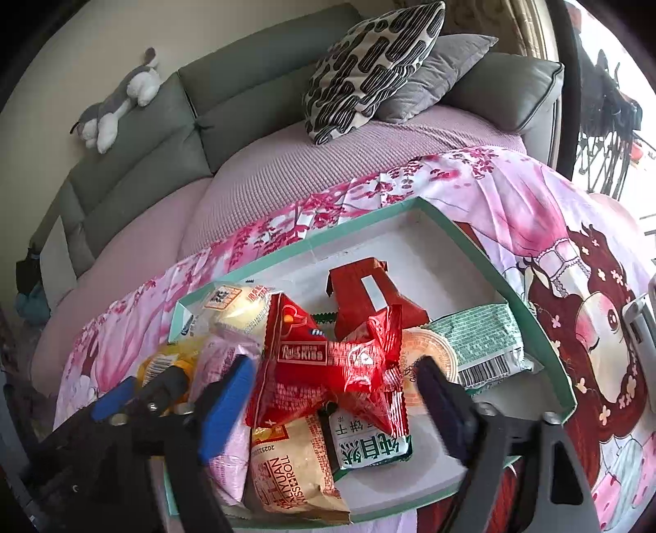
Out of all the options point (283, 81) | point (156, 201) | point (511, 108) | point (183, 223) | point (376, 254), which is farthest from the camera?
point (156, 201)

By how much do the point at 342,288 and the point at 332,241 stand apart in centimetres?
7.9

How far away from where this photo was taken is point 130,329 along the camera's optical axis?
0.989ft

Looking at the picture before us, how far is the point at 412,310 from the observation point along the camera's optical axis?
146 mm

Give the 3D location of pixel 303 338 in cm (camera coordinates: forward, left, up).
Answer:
(11.0, 1.3, -2.1)

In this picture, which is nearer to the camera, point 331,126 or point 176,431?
point 176,431

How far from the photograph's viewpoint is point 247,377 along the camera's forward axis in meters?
0.100

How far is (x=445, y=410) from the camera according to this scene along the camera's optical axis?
2.78 inches

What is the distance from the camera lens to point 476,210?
233 millimetres

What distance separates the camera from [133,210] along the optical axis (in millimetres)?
738

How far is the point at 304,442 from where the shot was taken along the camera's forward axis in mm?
121

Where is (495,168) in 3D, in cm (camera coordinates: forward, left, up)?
(26.6, -22.4, 16.7)

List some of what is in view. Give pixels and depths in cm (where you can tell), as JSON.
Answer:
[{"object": "pink printed sheet", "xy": [554, 205]}, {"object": "red snack packet", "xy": [328, 361], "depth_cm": 10.0}, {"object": "patterned cushion", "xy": [369, 70]}]

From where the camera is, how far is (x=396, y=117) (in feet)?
1.333

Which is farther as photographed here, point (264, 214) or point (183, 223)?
point (183, 223)

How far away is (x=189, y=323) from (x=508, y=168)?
0.419 meters

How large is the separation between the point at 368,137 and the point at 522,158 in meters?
0.273

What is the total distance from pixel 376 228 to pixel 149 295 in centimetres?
35.8
